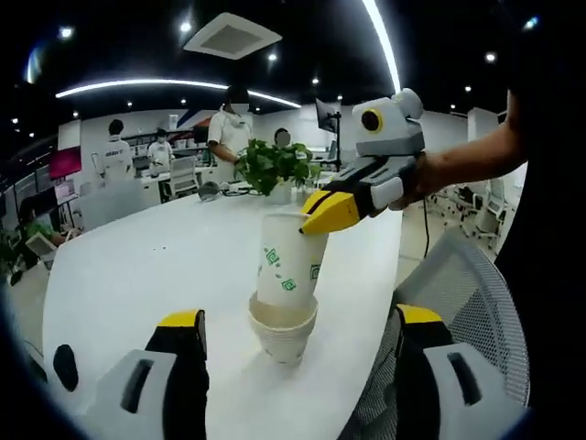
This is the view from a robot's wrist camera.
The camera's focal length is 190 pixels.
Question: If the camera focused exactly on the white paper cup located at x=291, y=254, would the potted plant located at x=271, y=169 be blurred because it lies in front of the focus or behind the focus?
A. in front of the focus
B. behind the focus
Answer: B

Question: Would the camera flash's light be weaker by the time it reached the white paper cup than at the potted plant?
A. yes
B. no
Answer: B

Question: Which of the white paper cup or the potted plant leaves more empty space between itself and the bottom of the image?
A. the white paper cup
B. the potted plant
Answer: B

